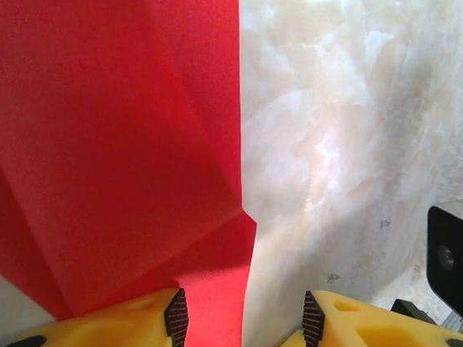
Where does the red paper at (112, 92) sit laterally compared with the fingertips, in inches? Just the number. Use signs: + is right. -1.1
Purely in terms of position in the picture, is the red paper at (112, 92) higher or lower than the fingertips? higher
